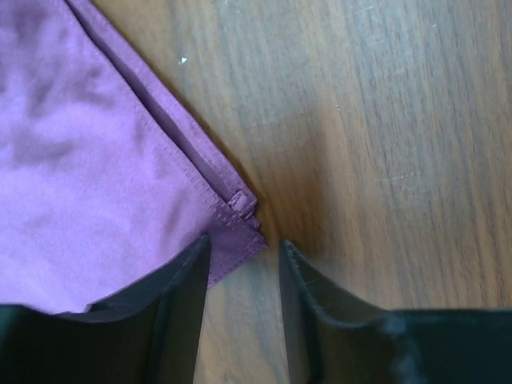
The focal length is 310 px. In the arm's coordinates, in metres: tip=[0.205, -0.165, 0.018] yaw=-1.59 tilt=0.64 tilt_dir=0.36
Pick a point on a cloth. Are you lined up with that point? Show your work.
Cloth: pixel (114, 179)
Going straight down, the gripper lands at: (245, 243)
Gap right in the picture ≈ -0.070 m
Gap up in the picture ≈ 0.028 m
Picture right, in the arm's axes = (cos(yaw), sin(yaw)) = (cos(-1.59), sin(-1.59)) = (-0.019, -1.000)
Picture up, in the arm's axes = (-sin(yaw), cos(yaw)) = (1.000, -0.019)
Move = gap right · picture right + gap up · picture up = -0.070 · (-0.019, -1.000) + 0.028 · (1.000, -0.019) = (0.029, 0.069) m
New position = tip + move = (0.205, -0.165) + (0.029, 0.069) = (0.234, -0.096) m
Length of the move = √(0.029² + 0.069²) = 0.075 m
Lined up (within 0.02 m)? 0.075 ≥ 0.02, so no
